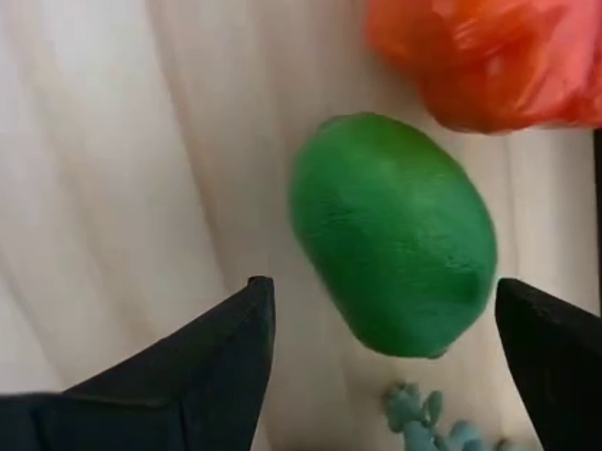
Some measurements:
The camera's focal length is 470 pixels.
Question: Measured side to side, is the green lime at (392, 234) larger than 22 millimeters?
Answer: yes

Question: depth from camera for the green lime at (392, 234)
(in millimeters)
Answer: 102 millimeters

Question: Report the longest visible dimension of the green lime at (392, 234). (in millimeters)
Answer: 62 millimeters

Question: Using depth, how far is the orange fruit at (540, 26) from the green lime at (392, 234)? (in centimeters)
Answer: 5.0 centimeters

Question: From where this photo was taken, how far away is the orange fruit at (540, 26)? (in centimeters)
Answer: 8.8 centimeters

